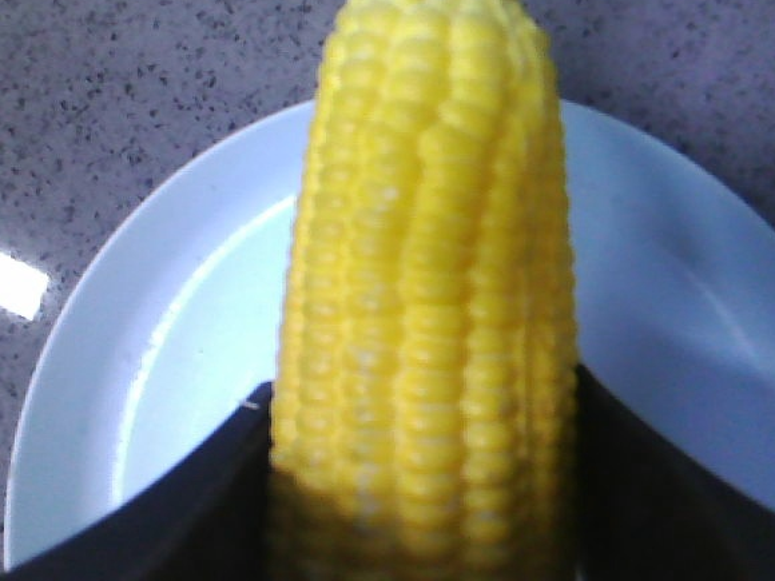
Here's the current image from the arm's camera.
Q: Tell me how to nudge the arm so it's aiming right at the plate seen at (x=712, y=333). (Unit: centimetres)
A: 6.0 cm to the right and 0.4 cm up
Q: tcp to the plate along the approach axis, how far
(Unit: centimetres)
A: about 2.8 cm
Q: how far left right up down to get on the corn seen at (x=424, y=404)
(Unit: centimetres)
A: 0.1 cm to the left and 2.2 cm up
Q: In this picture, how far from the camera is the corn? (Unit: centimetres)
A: about 8.5 cm
